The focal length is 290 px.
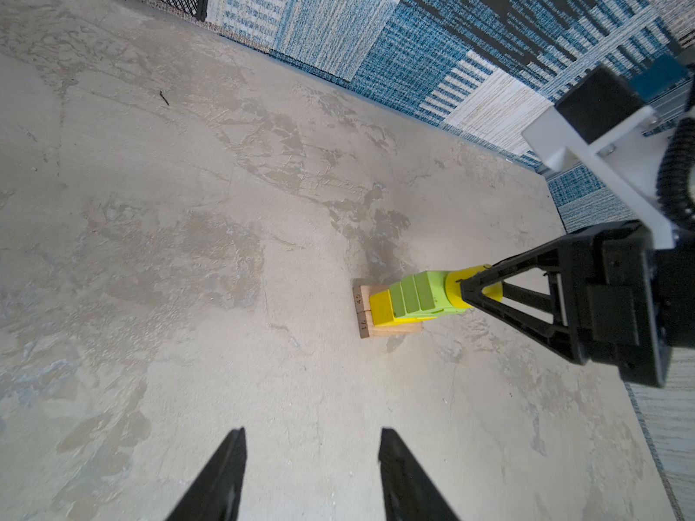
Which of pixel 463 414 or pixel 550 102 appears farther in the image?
pixel 550 102

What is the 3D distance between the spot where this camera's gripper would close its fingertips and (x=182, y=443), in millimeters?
162

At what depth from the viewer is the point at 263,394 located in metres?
0.236

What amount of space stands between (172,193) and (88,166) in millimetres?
63

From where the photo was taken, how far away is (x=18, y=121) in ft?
0.631

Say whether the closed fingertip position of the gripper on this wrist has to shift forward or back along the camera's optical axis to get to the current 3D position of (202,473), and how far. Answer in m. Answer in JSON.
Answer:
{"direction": "back", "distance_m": 0.026}

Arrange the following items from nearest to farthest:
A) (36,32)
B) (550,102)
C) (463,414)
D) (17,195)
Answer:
1. (17,195)
2. (36,32)
3. (463,414)
4. (550,102)

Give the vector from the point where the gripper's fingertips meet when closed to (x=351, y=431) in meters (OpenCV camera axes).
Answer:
(0.014, 0.096, 0.175)

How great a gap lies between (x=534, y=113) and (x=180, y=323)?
68.9 cm

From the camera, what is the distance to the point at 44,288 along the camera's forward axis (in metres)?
0.175

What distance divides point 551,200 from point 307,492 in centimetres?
73.7

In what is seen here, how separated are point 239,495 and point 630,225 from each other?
0.228 meters

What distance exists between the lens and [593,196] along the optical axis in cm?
70.3

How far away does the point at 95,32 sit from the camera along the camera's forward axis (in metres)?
0.245

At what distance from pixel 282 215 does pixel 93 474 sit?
0.232m

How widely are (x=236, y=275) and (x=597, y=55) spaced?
2.082 ft

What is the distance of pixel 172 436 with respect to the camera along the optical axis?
0.635ft

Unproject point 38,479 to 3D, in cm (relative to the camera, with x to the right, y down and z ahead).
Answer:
(-17.9, 11.9, 15.2)

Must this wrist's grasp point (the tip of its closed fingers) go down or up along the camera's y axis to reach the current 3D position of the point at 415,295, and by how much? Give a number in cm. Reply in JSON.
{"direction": "up", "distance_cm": 2.1}

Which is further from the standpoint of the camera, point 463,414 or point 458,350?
point 458,350

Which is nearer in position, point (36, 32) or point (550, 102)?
point (36, 32)

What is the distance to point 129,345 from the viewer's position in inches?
7.62

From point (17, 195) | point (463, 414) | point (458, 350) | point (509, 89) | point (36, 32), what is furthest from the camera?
point (509, 89)

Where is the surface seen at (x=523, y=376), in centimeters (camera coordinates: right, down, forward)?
(23.8, 14.9, 43.9)

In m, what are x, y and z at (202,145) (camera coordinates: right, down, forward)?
(-0.145, -0.107, 0.272)

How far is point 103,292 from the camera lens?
19.3cm

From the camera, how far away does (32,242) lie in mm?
178
